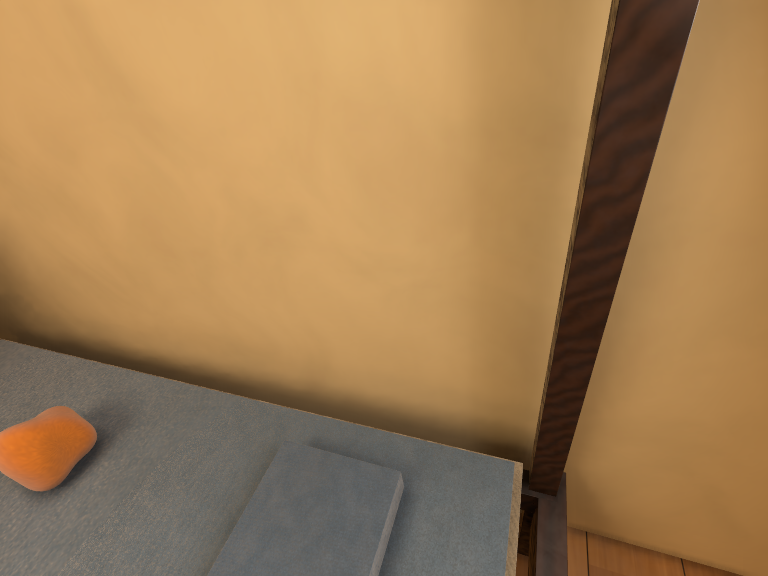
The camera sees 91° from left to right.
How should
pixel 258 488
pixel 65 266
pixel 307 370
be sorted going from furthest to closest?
pixel 65 266 > pixel 307 370 > pixel 258 488

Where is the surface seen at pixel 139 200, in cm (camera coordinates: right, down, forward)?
(-66.2, -23.7, 103.2)

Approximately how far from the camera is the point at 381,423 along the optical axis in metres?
1.352

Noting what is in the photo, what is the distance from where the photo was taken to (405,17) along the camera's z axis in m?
0.571

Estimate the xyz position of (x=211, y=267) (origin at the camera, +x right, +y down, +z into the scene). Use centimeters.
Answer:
(-50.4, -6.0, 111.2)

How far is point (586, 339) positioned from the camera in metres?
0.662

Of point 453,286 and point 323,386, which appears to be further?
point 323,386

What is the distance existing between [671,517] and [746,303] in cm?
83.1

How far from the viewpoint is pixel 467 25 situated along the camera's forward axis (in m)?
0.552

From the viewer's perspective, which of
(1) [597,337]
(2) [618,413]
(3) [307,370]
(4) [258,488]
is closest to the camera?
(1) [597,337]

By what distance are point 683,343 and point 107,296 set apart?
5.825ft

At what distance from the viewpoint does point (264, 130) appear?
770mm

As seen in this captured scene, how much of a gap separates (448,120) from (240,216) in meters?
0.564

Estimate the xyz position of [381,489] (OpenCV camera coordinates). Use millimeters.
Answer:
(-5, 424, 803)

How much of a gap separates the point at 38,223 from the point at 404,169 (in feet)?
4.320

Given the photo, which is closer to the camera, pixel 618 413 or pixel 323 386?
pixel 618 413

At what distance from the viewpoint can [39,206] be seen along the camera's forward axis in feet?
3.970

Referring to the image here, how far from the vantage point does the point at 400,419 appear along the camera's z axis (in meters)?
1.292

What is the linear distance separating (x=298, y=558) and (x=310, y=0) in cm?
97.5

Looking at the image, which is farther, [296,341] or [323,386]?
[323,386]

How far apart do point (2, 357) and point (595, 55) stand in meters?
2.084

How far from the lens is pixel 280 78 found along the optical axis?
2.271 feet

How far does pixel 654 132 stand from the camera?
1.461ft
